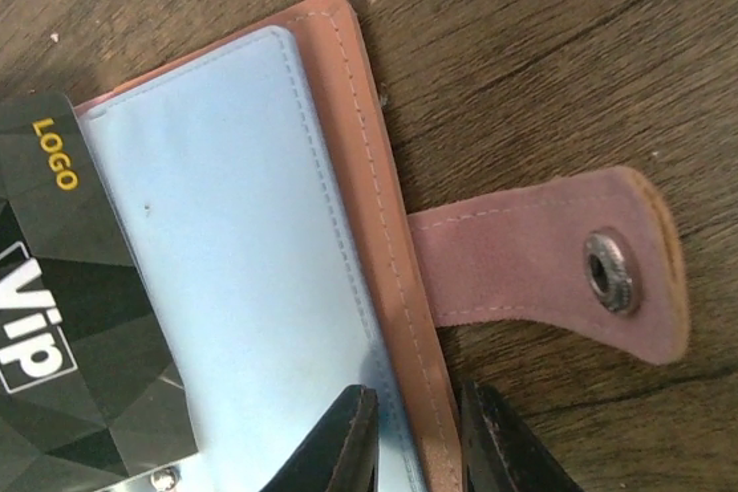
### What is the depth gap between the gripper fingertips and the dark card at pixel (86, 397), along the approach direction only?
0.3 in

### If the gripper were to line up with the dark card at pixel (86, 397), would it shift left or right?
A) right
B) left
B

